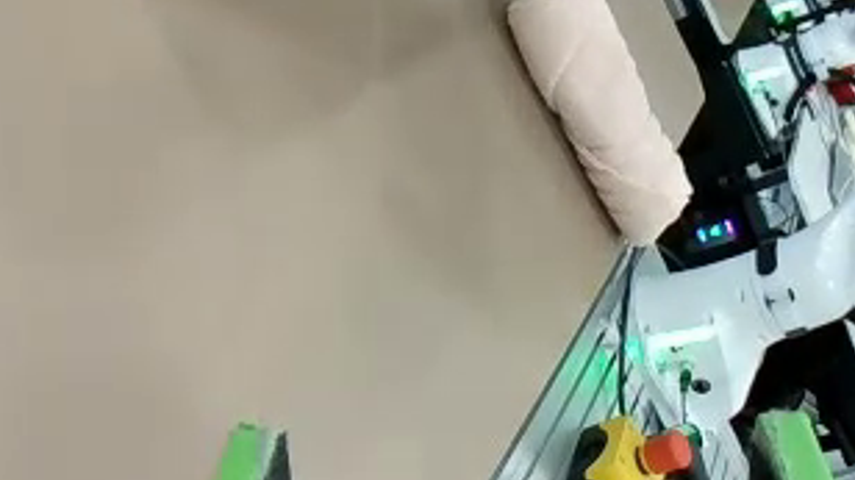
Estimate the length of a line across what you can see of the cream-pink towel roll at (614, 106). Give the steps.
Physical size ≈ 6.9 cm
Edges: (564, 129), (645, 92)
Size in pixels = √((645 − 564)² + (129 − 92)²) = 89 px
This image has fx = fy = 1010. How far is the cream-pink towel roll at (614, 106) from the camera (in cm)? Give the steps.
Distance from the camera = focal length × physical size / size in pixels = 1010 × 6.9 / 89 = 78.3 cm
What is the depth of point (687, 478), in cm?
101.9
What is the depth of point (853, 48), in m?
2.066
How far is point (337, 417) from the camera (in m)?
0.441
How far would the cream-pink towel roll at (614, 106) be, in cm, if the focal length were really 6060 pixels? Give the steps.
Distance from the camera = focal length × physical size / size in pixels = 6060 × 6.9 / 89 = 469.8 cm
